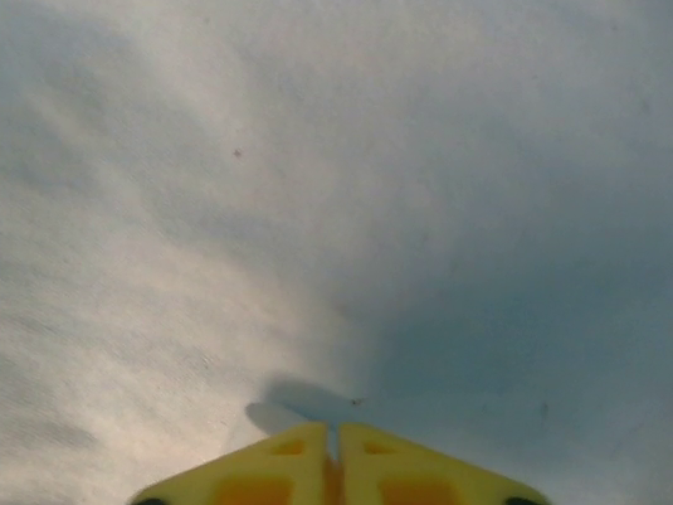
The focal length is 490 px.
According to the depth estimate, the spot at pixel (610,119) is 10.2 cm from the camera.
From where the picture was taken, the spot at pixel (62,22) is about 9.7 cm away.
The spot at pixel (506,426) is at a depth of 10.9 cm.
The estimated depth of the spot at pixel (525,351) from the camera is 10.7 cm.
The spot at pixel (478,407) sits 10.9 cm from the camera.
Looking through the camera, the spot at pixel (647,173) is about 10.3 cm away.
